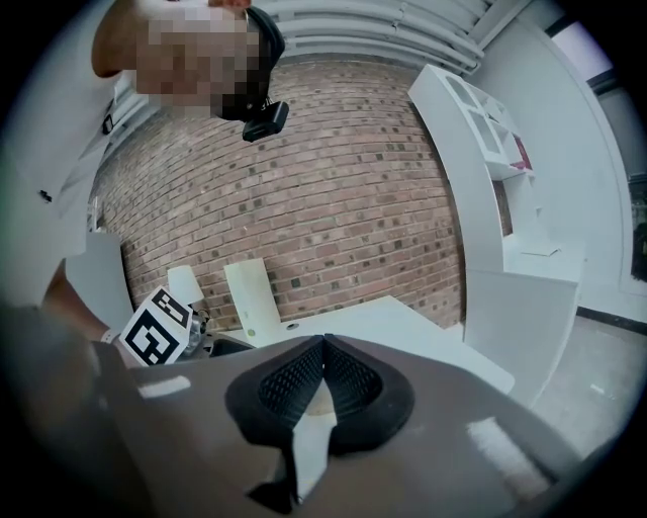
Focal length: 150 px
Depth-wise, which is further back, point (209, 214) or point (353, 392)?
point (209, 214)
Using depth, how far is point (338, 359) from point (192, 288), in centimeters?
approximately 75 cm
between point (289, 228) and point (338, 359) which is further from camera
point (289, 228)
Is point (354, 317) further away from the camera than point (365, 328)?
yes
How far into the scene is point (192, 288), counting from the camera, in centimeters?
approximately 55 cm
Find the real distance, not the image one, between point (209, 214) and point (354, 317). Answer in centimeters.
approximately 83 cm
